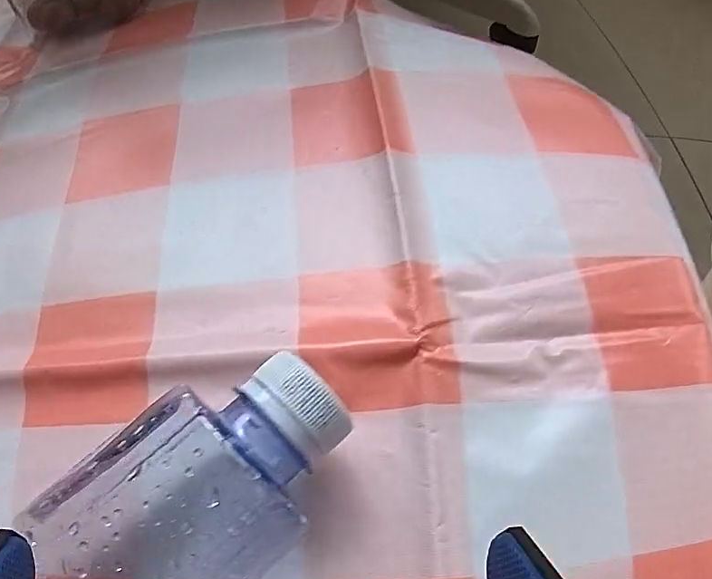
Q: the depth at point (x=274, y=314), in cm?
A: About 20.2 centimeters.
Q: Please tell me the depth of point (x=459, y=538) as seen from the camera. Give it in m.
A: About 0.161 meters.
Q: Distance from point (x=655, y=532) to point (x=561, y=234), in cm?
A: About 11.8 centimeters.
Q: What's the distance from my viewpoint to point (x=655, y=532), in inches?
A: About 6.2 inches.
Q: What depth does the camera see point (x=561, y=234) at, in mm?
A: About 217 millimeters.
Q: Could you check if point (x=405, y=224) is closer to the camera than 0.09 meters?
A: No.
